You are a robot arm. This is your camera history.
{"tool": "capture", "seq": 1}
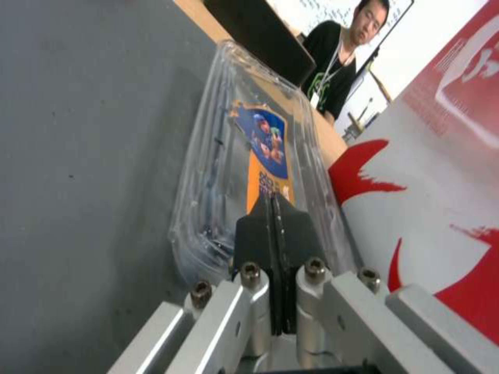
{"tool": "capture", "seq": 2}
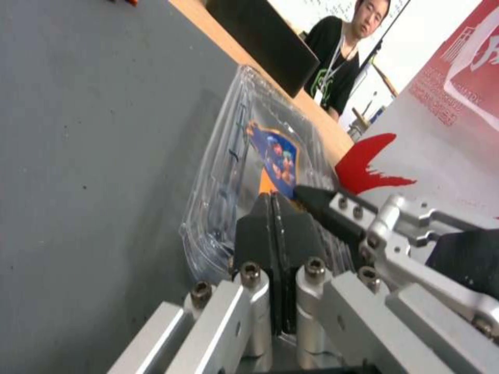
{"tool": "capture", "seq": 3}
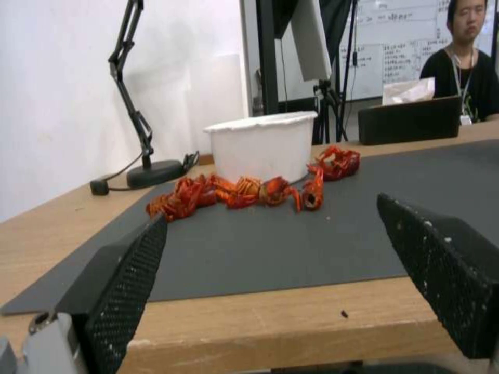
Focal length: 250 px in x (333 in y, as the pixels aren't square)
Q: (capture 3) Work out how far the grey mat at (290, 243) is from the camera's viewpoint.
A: Around 27.3cm.
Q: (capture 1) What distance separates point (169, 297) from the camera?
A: Around 11.5cm.
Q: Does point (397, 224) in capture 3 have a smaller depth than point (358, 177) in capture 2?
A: Yes.
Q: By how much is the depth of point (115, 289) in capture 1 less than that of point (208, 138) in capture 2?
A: 11.1cm.
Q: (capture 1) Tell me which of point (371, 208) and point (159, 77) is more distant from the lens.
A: Point (371, 208).
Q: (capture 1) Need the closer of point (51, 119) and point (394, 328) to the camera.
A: Point (394, 328).
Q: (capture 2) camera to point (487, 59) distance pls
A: Around 27.7cm.
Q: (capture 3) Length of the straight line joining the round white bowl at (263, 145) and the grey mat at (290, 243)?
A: Around 17.6cm.
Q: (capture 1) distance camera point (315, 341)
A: Around 9.8cm.
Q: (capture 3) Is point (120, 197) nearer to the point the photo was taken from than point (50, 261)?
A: No.
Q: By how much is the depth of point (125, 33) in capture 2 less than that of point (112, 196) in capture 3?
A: 36.1cm.
